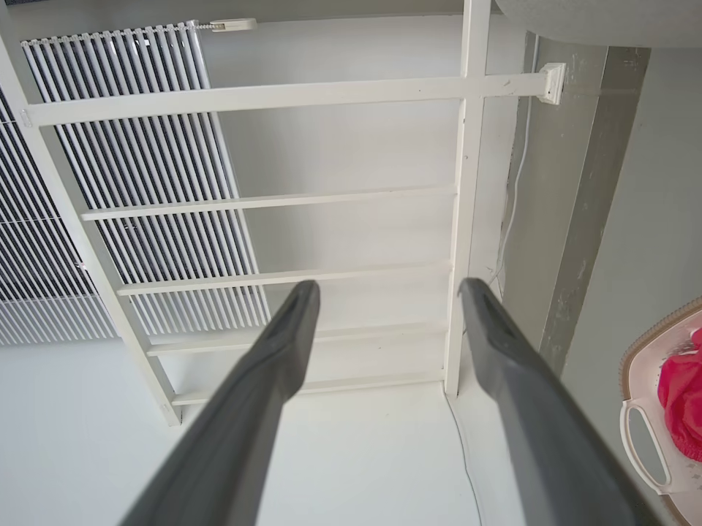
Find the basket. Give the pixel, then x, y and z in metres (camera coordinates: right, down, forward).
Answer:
(671, 321), at (0.357, 0.065, 0.367)

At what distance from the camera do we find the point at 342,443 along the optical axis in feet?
3.491

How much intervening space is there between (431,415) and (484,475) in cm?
22.9

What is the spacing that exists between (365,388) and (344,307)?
0.865ft

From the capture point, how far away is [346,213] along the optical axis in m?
1.059

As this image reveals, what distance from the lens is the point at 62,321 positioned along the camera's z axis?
3.989ft

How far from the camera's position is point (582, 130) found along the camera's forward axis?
1.941ft

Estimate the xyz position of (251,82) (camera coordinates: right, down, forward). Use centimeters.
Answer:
(-24.5, -44.7, 89.9)

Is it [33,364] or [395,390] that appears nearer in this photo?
[395,390]

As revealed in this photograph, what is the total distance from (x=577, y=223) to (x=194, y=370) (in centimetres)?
117.8

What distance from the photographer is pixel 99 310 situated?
1.195 m

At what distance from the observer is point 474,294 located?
0.097m

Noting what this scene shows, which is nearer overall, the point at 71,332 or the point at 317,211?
the point at 317,211

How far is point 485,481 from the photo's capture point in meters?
1.026

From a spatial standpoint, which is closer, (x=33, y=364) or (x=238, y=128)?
(x=238, y=128)

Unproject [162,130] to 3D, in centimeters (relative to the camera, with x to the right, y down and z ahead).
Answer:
(-39.3, -27.9, 77.3)

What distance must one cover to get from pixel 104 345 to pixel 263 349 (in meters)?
1.464

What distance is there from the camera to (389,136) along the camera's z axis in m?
0.950
